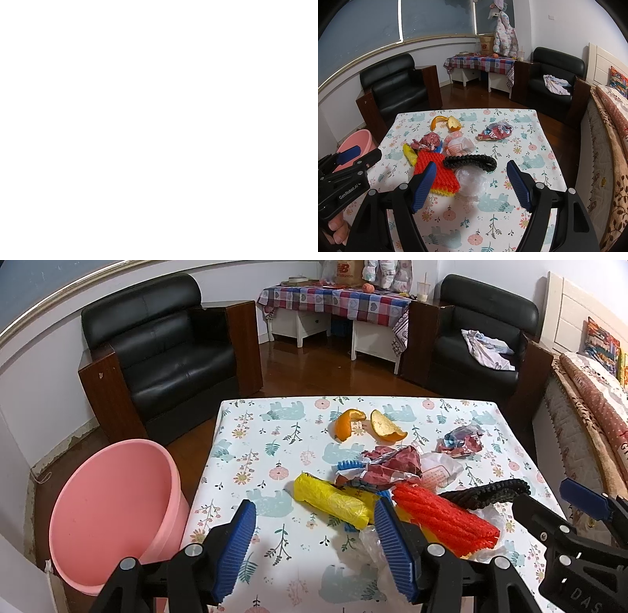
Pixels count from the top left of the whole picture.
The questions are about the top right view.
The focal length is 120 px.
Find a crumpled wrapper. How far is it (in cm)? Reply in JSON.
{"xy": [496, 131], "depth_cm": 28.7}
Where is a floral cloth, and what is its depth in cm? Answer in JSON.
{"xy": [531, 147], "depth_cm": 27.0}
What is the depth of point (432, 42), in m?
1.456
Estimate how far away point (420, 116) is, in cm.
39.4
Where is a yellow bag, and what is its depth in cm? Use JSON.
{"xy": [409, 154], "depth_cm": 23.7}
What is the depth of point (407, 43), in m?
1.191
